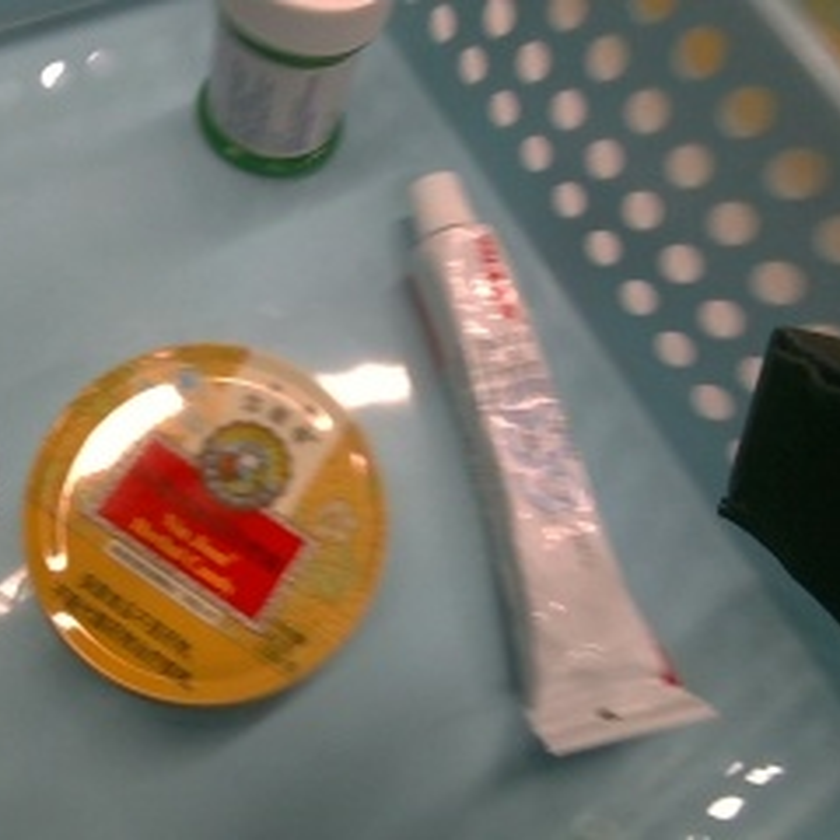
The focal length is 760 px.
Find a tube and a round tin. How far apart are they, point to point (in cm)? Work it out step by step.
Tube: pixel (530, 491), depth ≈ 16.3 cm
Round tin: pixel (204, 523), depth ≈ 14.4 cm
Gap in the image plane ≈ 6.7 cm
Depth gap = 16.3 − 14.4 = 1.9 cm
Distance = √(gap in the image plane² + depth gap²) = √(6.7² + 1.9²) = 7.0 cm
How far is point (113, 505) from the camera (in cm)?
14.2
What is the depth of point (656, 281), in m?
0.173
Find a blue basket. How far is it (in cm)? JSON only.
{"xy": [652, 159], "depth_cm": 16.2}
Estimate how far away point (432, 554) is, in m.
0.174
